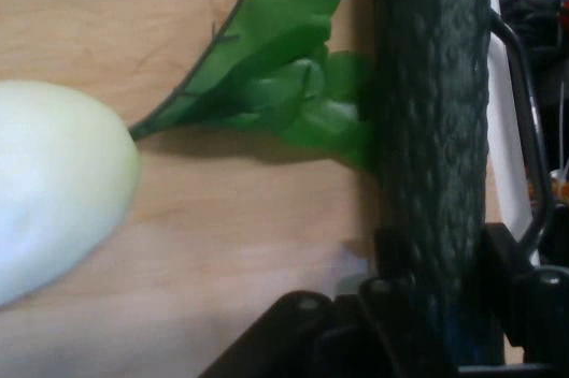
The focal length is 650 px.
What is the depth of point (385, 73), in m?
0.189
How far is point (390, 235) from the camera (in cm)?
18.3
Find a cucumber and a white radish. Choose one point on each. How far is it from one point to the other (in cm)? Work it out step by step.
Cucumber: pixel (430, 115), depth ≈ 17.8 cm
White radish: pixel (39, 183), depth ≈ 16.2 cm
Difference across the image ≈ 10.1 cm
Depth difference = 17.8 − 16.2 = 1.6 cm
Straight-line distance = √(difference across the image² + depth difference²) = √(10.1² + 1.6²) = 10.2 cm
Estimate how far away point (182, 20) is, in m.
0.215
